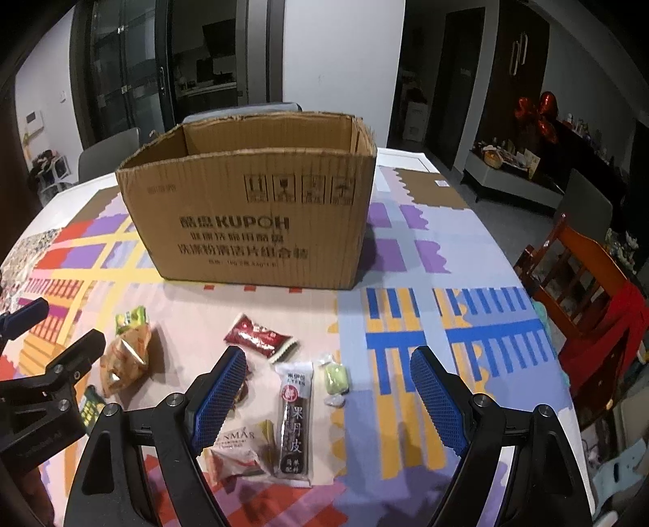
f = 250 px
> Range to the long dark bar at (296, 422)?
16.5 cm
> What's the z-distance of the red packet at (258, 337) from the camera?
20.8 cm
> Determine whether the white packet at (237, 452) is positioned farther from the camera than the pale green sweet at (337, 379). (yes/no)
no
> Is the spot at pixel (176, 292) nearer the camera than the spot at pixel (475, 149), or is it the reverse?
the spot at pixel (176, 292)
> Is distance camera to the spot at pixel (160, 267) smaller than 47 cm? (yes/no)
yes
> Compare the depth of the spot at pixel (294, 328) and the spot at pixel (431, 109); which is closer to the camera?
the spot at pixel (294, 328)
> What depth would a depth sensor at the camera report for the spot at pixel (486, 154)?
165.4 cm
